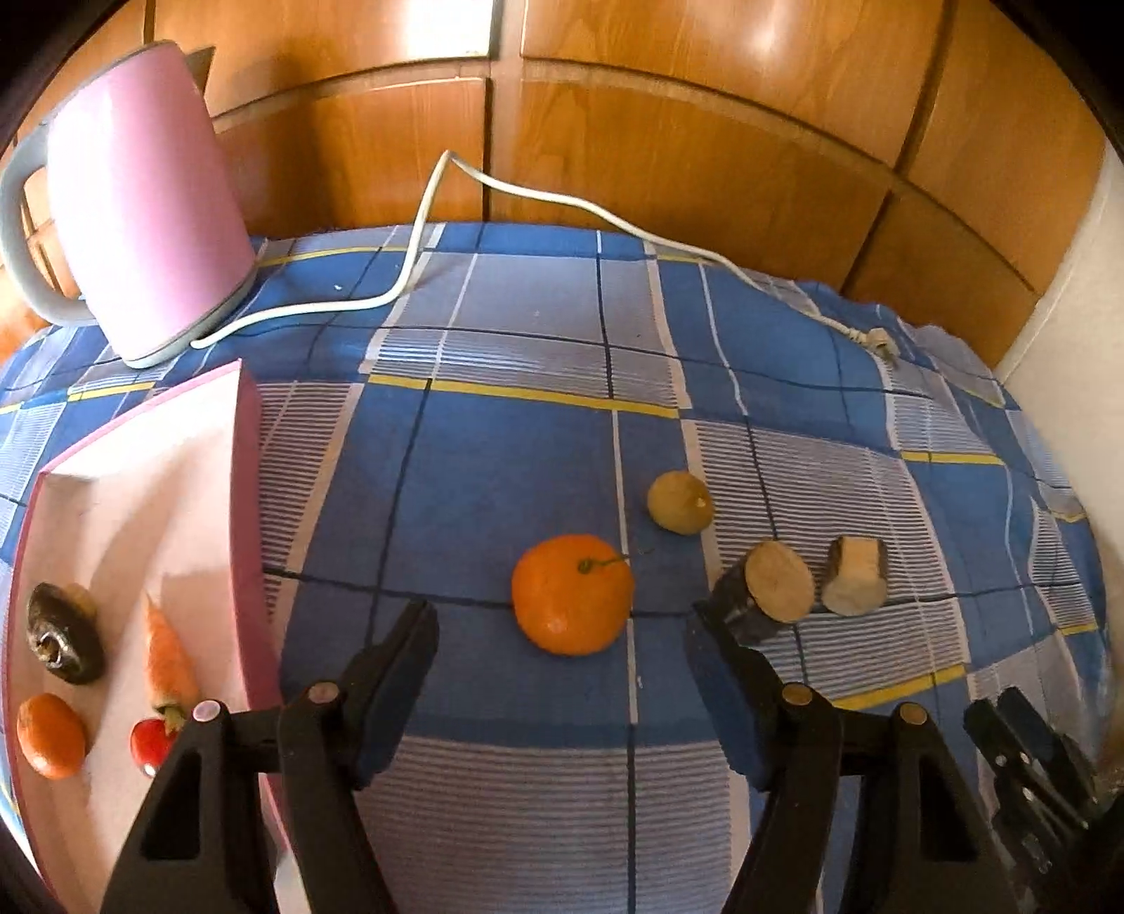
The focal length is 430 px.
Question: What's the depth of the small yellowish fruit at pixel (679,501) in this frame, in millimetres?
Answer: 168 millimetres.

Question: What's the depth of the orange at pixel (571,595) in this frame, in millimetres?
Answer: 128 millimetres.

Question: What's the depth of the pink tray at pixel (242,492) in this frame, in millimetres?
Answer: 139 millimetres.

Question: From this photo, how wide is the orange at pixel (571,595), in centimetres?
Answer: 4.0 centimetres.

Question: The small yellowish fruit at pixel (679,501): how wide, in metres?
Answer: 0.028 metres.

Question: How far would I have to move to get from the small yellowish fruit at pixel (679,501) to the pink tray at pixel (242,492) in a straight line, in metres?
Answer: 0.177 metres.

